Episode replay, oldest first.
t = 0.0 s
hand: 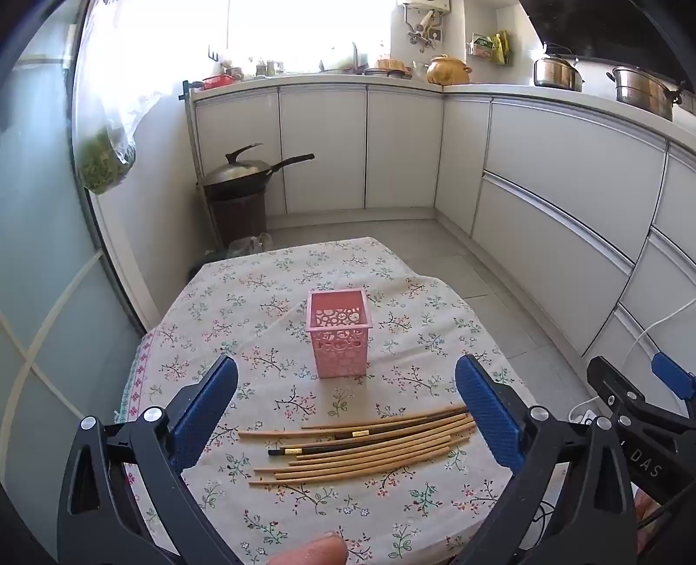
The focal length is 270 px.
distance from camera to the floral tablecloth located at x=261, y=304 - 0.478m.
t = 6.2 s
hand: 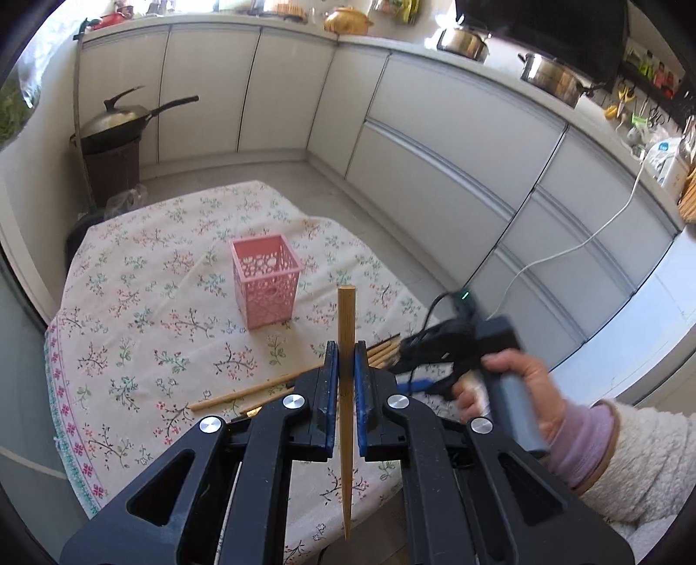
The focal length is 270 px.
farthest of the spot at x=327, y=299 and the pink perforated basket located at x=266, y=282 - The spot at x=327, y=299.
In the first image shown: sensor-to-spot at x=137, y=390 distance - 0.307m.
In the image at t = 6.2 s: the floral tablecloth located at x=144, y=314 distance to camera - 0.300m.
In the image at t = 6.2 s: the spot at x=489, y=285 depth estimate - 0.782m.
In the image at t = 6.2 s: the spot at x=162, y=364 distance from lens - 0.268m.
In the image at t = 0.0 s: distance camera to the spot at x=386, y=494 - 0.225m.
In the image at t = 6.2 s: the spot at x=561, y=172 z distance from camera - 0.498m.
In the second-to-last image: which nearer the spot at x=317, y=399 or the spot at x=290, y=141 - The spot at x=317, y=399.
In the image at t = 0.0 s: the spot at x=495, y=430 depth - 0.072m.
